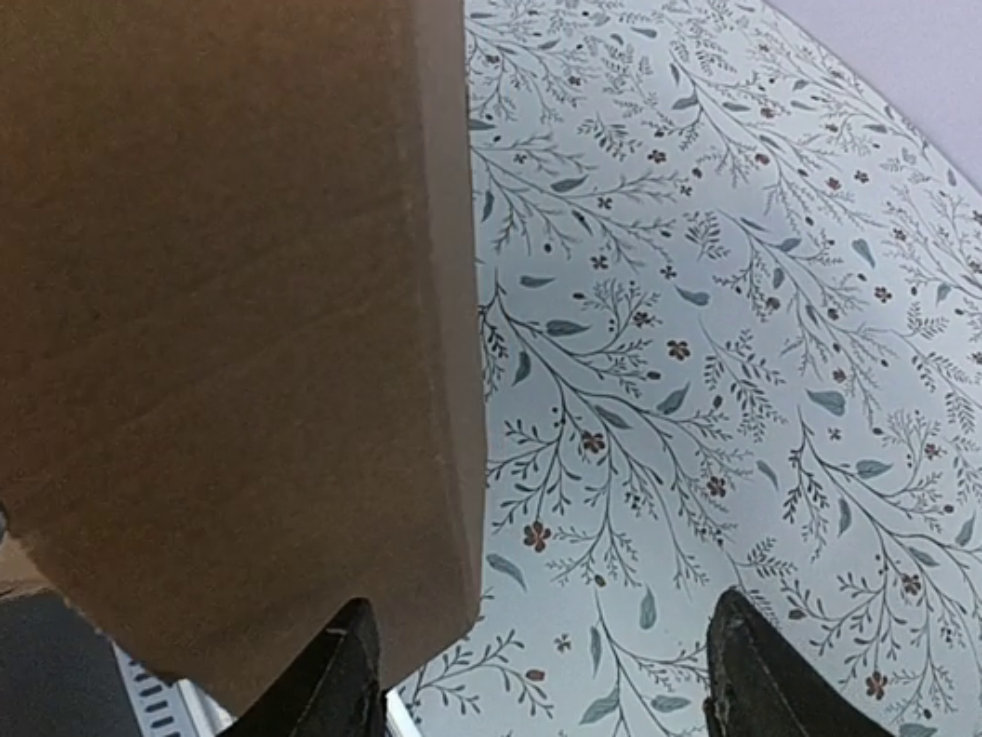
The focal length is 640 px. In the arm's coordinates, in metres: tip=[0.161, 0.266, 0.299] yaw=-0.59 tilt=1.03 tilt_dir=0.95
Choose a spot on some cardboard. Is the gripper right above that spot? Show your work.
Cardboard: pixel (207, 348)
Spot straight below the gripper: (525, 668)
Error right in the image ≈ -0.036 m
Error up in the image ≈ 0.022 m
Image right, in the arm's axes = (cos(yaw), sin(yaw)) = (cos(-0.59), sin(-0.59)) = (0.831, -0.556)
Image up, in the arm's axes = (-sin(yaw), cos(yaw)) = (0.556, 0.831)
Move = error right · image right + error up · image up = -0.036 · (0.831, -0.556) + 0.022 · (0.556, 0.831) = (-0.018, 0.038) m
Target = tip + move = (0.161, 0.266) + (-0.018, 0.038) = (0.143, 0.304) m
Length of the move = √((-0.018)² + 0.038²) = 0.042 m
Lined up (within 0.02 m)? 0.042 ≥ 0.02, so no
